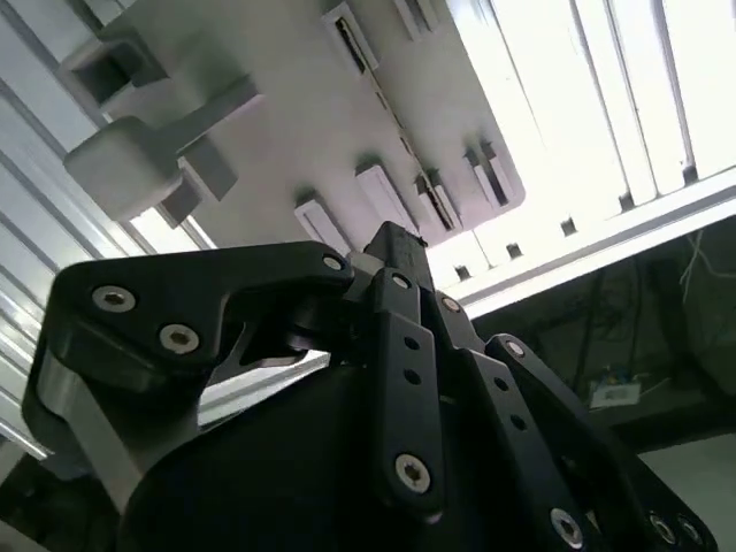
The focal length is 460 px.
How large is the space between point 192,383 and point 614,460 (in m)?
0.083

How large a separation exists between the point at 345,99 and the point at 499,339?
0.198 meters

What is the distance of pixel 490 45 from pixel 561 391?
0.218 m

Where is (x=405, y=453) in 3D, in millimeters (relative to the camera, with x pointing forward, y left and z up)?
(68, -6, -27)

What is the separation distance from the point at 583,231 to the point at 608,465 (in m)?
0.259

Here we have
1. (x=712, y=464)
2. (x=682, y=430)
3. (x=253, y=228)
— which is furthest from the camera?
(x=682, y=430)

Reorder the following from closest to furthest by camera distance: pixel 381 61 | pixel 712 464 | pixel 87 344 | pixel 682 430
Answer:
pixel 87 344 → pixel 381 61 → pixel 712 464 → pixel 682 430

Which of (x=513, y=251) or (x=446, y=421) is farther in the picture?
(x=513, y=251)

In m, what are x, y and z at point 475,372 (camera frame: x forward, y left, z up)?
(0.097, -0.023, -0.021)

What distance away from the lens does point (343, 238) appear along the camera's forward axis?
1.024 ft

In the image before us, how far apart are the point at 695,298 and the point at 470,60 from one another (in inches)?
54.55

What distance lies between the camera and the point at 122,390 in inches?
2.82

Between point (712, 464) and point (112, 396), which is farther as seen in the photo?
point (712, 464)

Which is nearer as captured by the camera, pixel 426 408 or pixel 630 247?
pixel 426 408

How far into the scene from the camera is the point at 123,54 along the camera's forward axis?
25.5 cm

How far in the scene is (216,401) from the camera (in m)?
0.428

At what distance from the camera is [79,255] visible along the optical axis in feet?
1.143

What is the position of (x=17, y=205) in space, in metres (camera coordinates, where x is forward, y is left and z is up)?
(0.327, 0.253, 0.049)

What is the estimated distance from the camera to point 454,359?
10.5cm

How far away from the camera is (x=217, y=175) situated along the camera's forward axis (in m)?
0.279

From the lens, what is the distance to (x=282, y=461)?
2.61 inches

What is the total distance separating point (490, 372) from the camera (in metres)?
0.099

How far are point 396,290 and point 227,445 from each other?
6.4cm
